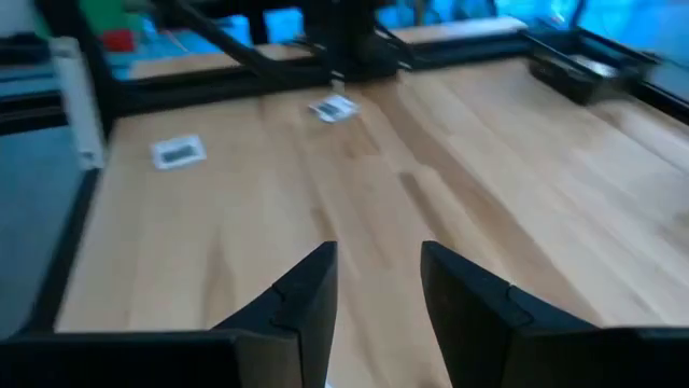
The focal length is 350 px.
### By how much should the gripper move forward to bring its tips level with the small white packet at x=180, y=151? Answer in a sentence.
Ignoring sideways offset, the small white packet at x=180, y=151 is ahead of the fingertips along the gripper's axis by 30.9 cm.

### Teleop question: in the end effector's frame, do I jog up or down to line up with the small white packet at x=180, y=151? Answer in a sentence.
To aim directly at the small white packet at x=180, y=151, the end effector must shift, in its own frame, down.

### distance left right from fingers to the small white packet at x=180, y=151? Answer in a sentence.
The horizontal offset in the image from the tool tip to the small white packet at x=180, y=151 is 21.3 cm to the left.

